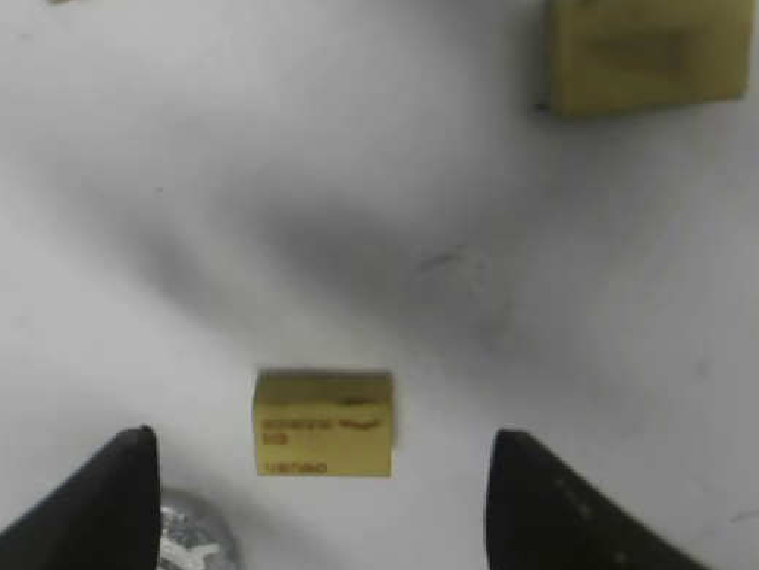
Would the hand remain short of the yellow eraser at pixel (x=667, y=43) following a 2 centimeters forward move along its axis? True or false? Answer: true
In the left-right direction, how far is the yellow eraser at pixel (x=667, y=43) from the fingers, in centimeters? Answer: Roughly 5.9 centimeters right.
